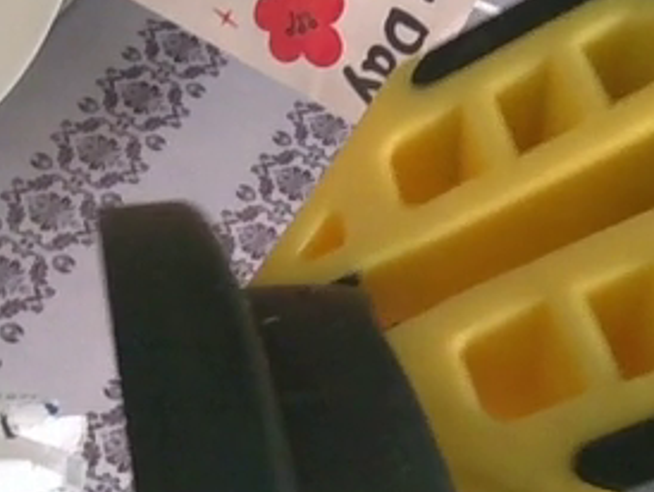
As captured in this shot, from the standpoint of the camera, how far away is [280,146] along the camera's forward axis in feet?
2.425

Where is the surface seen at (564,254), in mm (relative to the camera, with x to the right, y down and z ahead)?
(23, 1, 88)

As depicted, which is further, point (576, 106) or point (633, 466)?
point (576, 106)

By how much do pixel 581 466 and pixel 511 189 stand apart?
31 millimetres

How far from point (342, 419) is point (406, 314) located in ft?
0.144

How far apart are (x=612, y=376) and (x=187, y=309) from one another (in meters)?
0.039

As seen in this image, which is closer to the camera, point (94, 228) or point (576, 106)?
point (576, 106)

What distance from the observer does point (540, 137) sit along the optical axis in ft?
0.347

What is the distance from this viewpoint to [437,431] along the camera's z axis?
8.4cm

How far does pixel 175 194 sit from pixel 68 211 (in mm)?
76

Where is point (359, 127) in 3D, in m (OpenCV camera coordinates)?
(0.004, -0.013, 0.109)

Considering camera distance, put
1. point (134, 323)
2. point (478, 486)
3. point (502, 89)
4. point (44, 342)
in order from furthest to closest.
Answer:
point (44, 342) > point (502, 89) > point (478, 486) > point (134, 323)

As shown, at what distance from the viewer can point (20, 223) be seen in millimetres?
657

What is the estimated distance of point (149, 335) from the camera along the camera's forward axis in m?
0.061

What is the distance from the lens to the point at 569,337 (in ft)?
0.274

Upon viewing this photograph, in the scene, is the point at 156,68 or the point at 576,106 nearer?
the point at 576,106

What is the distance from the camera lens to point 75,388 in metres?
0.612

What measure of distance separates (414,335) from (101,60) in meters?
0.686

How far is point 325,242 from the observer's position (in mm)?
104

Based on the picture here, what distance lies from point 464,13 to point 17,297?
0.379 metres

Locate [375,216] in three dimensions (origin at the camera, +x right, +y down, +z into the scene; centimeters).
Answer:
(0.5, -0.3, 10.0)

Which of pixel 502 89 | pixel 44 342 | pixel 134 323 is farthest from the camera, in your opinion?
pixel 44 342

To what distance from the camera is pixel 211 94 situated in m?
0.747
